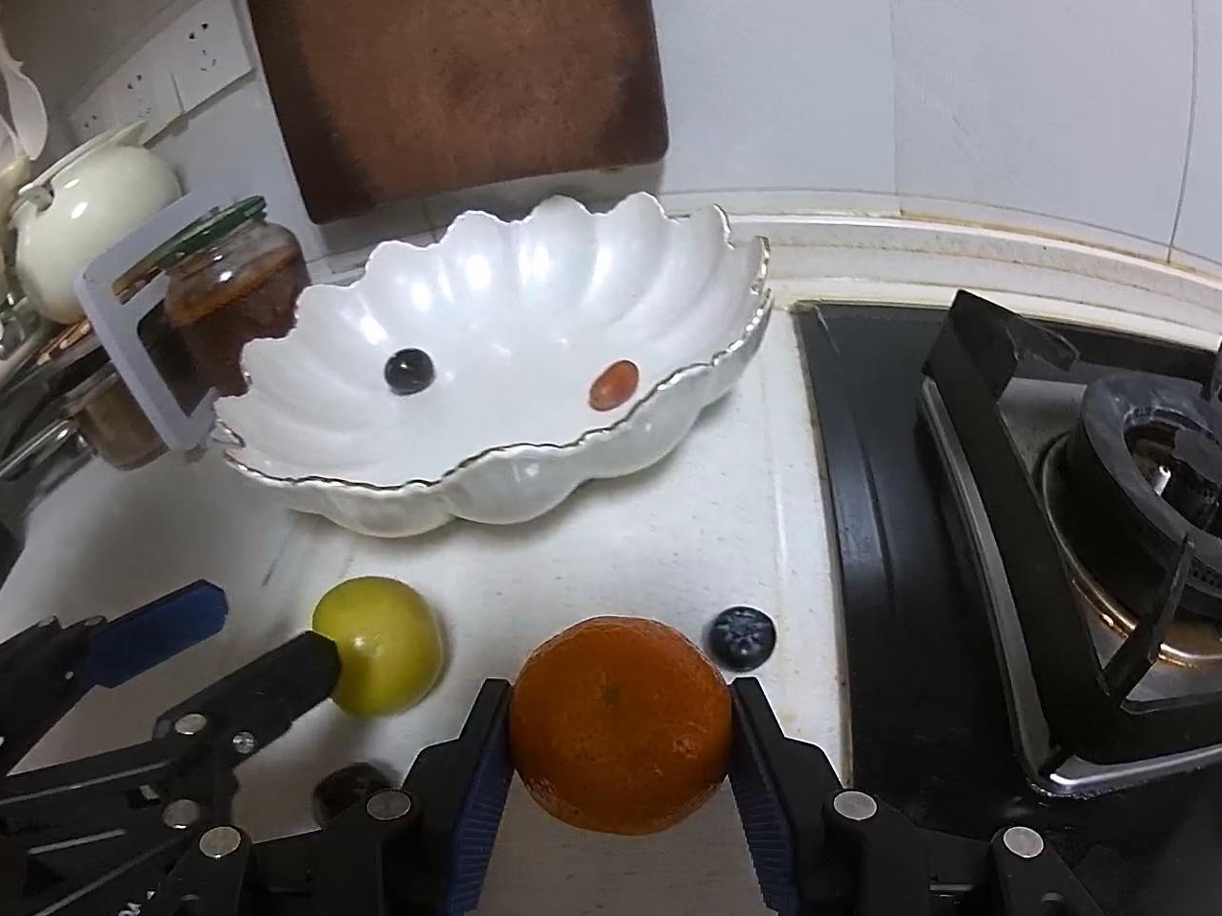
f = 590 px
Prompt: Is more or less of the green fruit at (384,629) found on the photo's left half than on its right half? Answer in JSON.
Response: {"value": "more"}

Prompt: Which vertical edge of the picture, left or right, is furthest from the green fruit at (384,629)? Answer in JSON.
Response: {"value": "right"}

